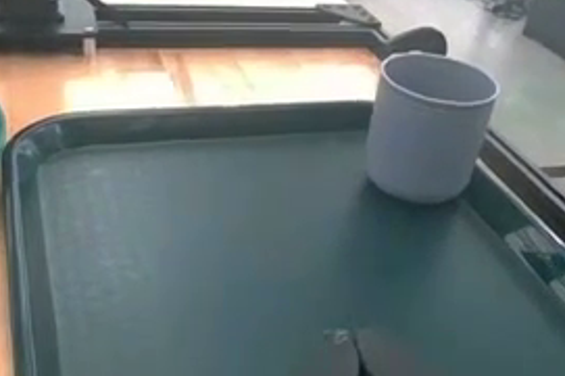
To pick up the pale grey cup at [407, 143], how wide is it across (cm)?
8.4 cm
